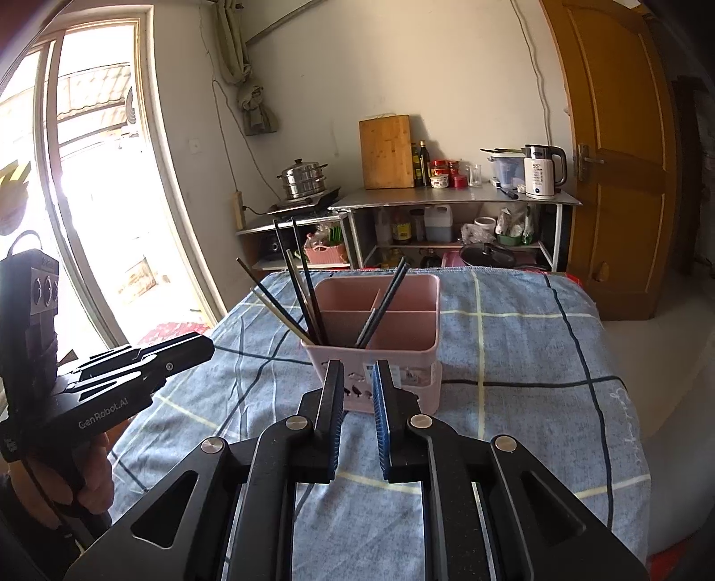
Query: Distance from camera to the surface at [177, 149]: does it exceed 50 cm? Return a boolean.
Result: True
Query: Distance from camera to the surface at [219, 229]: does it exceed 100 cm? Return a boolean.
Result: True
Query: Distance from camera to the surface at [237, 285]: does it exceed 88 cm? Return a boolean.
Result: True
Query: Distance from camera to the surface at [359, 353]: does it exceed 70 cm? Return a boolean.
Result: False
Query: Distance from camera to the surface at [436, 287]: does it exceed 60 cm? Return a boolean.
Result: False
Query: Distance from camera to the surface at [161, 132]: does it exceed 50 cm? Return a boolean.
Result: True
